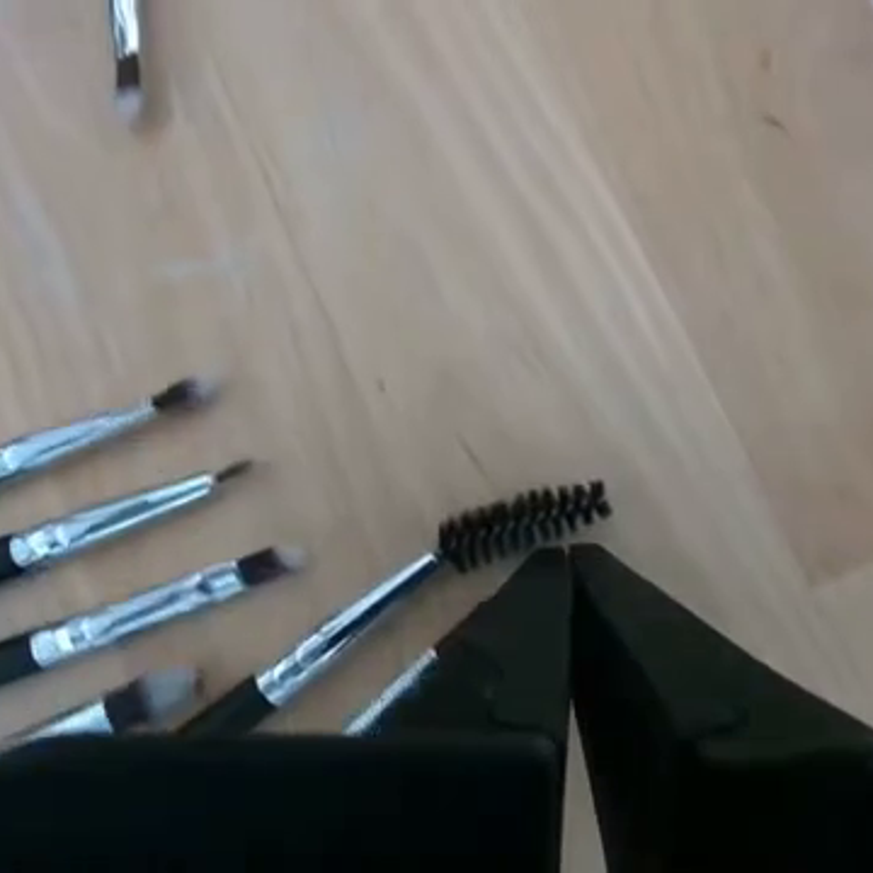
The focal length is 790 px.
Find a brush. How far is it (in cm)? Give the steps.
Pixel: (503, 529)
Edges: (191, 718), (583, 485)
Apparent size = √((583 − 191)² + (718 − 485)²) = 456 px
True size ≈ 5.6 cm
Depth = focal length × true size / apparent size = 790 × 5.6 / 456 = 9.7 cm
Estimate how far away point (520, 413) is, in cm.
9.7
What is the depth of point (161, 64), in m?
0.103
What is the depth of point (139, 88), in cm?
10.3
